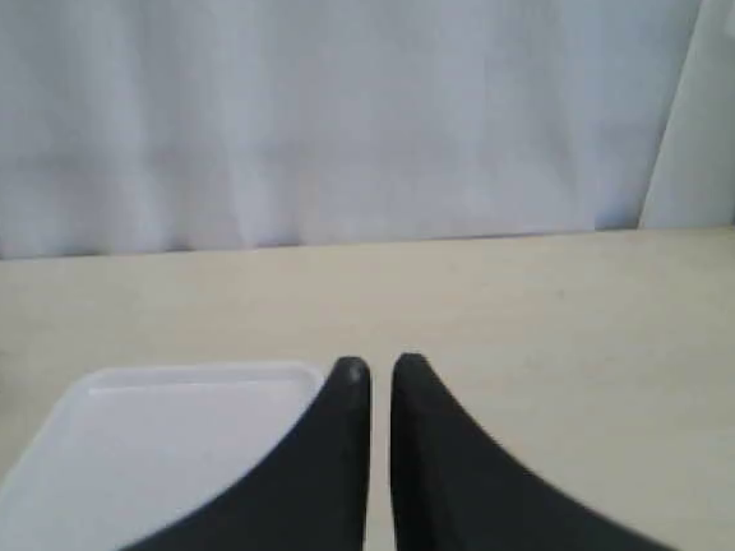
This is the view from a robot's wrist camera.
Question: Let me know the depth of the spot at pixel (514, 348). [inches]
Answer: 20.6 in from the camera.

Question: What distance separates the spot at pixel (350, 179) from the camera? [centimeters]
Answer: 68.6 cm, roughly.

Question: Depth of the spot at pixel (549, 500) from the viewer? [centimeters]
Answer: Close to 6.9 cm.

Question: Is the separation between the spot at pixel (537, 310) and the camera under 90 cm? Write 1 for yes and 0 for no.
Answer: 1

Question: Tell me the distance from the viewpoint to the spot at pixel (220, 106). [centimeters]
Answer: Looks like 64.1 cm.

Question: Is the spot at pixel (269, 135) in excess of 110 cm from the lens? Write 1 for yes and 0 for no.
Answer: 0

